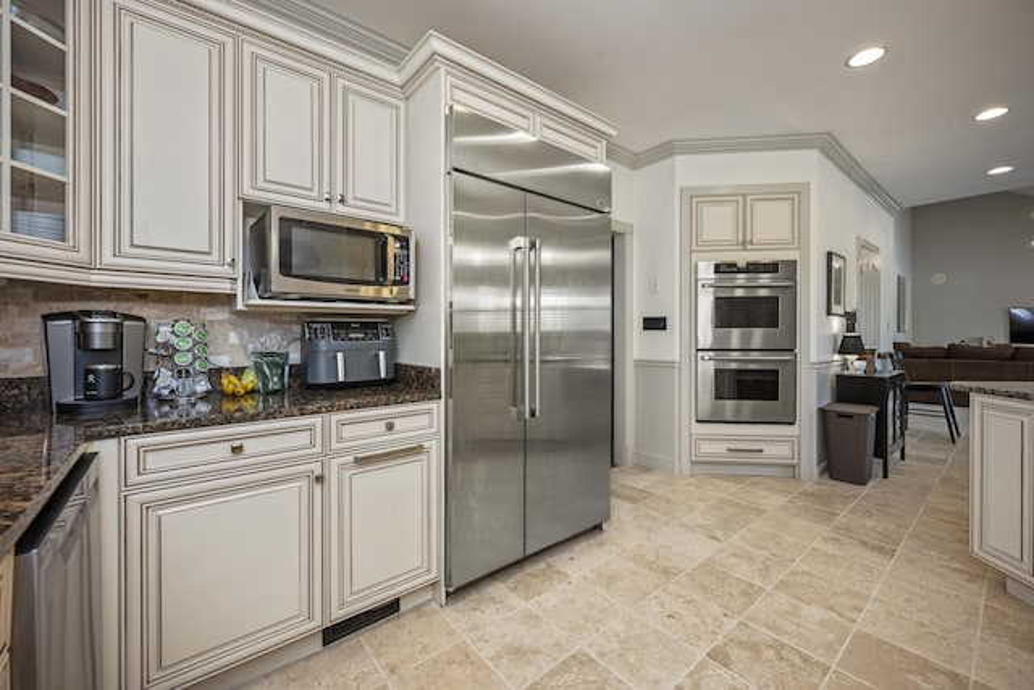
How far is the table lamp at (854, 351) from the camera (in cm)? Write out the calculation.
Opposite edges: (853, 332), (853, 368)
Real span ≈ 30.3 cm
Span in the image = 368 − 332 = 36 px
Focal length ≈ 450 px
Depth = focal length × real span / span in the image = 450 × 30.3 / 36 = 378.8 cm
